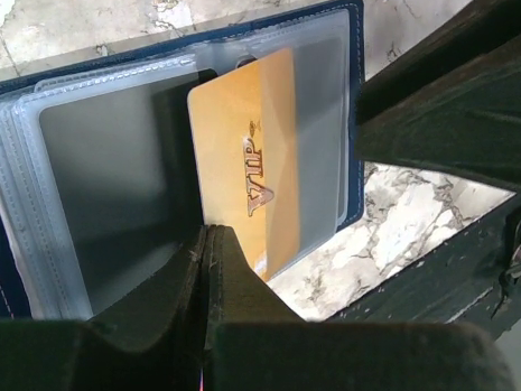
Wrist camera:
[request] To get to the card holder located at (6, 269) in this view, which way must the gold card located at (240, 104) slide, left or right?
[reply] left
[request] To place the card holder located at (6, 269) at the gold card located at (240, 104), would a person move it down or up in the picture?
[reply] up
